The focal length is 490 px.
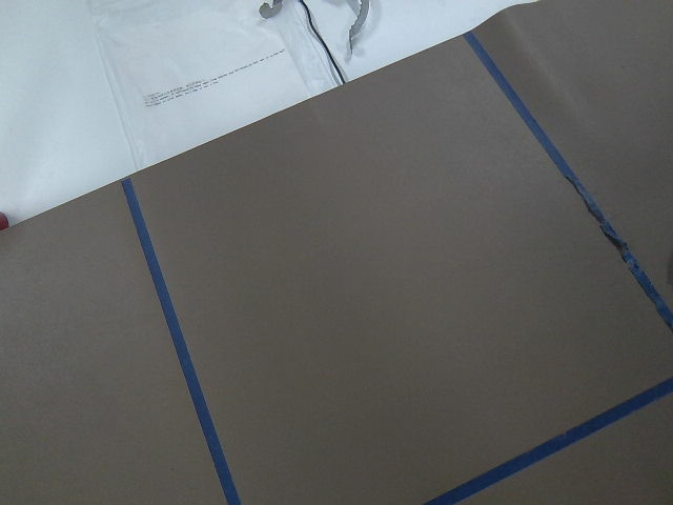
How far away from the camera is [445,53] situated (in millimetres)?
531

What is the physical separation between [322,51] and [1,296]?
0.484 meters

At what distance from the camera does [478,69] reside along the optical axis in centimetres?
52.1

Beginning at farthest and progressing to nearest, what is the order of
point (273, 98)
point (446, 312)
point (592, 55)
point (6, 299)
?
1. point (273, 98)
2. point (592, 55)
3. point (6, 299)
4. point (446, 312)

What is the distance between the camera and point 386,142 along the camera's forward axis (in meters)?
0.501

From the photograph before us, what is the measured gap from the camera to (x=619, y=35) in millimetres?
523

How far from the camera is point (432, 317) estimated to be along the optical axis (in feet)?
1.441

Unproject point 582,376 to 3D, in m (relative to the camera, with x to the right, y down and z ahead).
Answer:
(0.207, 0.102, 0.413)

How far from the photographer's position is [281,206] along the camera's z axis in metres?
0.486

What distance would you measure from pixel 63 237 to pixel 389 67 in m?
0.382

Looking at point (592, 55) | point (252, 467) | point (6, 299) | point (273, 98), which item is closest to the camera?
point (252, 467)

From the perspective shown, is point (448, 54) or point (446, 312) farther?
point (448, 54)

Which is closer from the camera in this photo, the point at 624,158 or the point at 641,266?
the point at 641,266

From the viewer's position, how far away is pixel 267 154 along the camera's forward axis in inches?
19.94

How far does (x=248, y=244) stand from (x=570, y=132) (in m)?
0.339

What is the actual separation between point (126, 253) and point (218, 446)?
0.206 m

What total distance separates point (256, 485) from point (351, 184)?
286 mm

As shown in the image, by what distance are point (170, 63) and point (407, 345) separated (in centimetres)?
51.7

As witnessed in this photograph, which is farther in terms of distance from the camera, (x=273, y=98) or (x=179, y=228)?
(x=273, y=98)

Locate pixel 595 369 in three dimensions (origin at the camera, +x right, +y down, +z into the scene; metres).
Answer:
(0.220, 0.097, 0.415)

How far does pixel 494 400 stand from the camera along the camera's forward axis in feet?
1.353

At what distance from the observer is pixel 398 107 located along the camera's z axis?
1.685ft

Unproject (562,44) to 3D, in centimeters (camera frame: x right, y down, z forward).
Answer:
(24.2, -22.7, 52.5)
